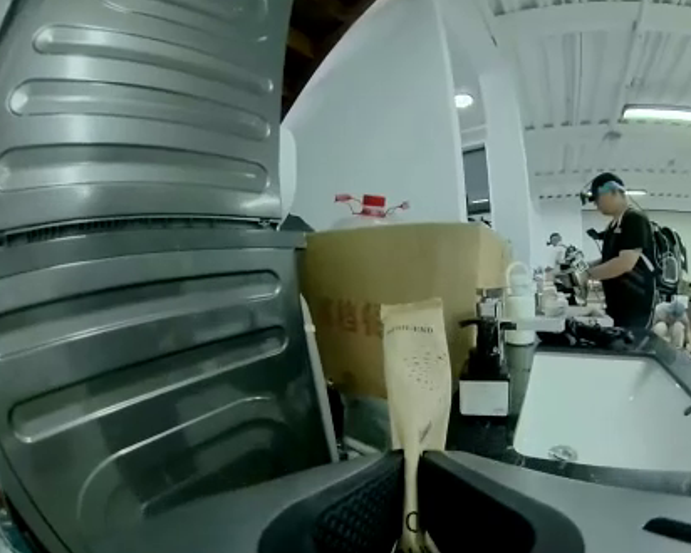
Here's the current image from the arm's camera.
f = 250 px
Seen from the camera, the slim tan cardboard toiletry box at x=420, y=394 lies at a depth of 4.2 inches.
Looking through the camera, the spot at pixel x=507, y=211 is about 64.2 inches away.
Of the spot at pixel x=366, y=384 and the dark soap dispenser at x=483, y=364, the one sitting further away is the spot at pixel x=366, y=384.
